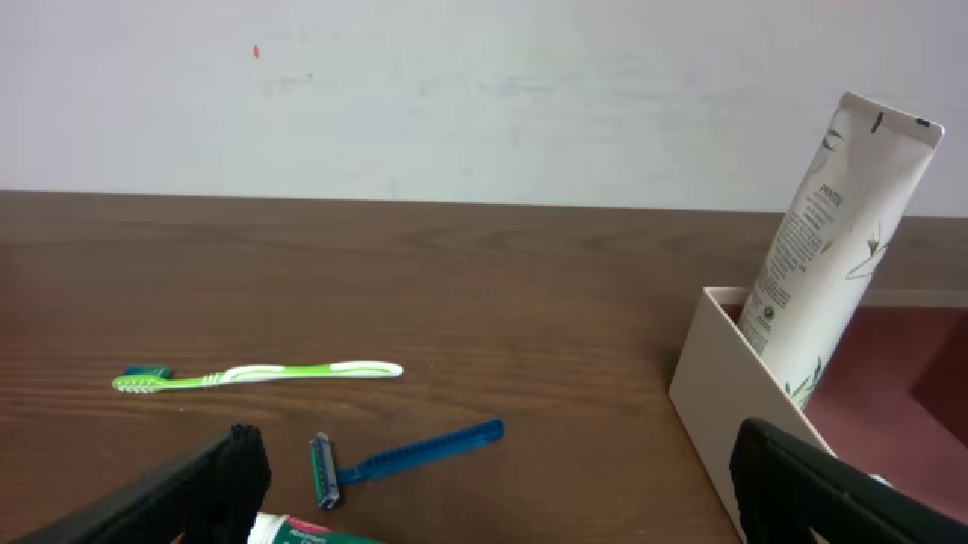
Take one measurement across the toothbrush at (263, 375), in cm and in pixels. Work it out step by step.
True size ≈ 19.3 cm
Edges: (112, 380), (402, 372)
Size in the image = √((402 − 112)² + (380 − 372)²) = 290 px
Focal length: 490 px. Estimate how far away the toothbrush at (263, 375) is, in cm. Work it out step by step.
Distance = focal length × true size / size in the image = 490 × 19.3 / 290 = 32.6 cm
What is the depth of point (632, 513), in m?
0.27
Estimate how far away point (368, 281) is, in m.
0.45
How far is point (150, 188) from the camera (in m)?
0.59
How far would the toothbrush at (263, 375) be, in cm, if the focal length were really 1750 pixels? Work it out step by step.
Distance = focal length × true size / size in the image = 1750 × 19.3 / 290 = 116.5 cm
